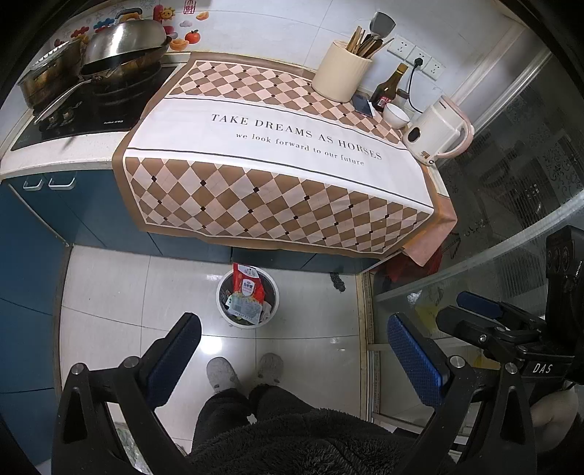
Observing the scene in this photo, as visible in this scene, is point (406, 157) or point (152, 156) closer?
point (152, 156)

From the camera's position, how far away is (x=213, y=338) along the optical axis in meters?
0.992

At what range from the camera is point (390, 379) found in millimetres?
1024

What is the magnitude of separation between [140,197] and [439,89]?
1217mm

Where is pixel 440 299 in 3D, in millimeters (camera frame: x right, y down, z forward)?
(622, 210, 804)

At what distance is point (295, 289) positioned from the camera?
4.016ft

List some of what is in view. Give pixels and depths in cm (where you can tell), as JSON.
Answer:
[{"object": "white round trash bin", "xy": [223, 310], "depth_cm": 82.5}, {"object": "cream utensil holder", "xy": [342, 71], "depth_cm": 55.9}, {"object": "red snack packet", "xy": [249, 283], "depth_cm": 86.0}, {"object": "white bowl", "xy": [396, 115], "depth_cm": 67.3}, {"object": "phone", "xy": [362, 105], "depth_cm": 71.4}, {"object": "wok", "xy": [129, 64]}]

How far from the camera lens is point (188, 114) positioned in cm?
45.3

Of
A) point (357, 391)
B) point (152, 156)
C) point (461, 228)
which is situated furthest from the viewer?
point (357, 391)

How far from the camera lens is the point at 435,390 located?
6.2 cm

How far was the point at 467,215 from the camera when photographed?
85.1cm

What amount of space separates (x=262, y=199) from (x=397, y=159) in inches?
17.98

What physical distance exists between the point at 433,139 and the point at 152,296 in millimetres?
1389

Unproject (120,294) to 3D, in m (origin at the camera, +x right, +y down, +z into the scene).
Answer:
(-0.914, 0.234, 0.901)

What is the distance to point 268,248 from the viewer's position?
2.463ft

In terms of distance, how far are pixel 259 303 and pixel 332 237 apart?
0.378m

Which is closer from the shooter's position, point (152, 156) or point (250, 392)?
point (152, 156)

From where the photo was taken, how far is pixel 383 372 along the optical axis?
3.584ft
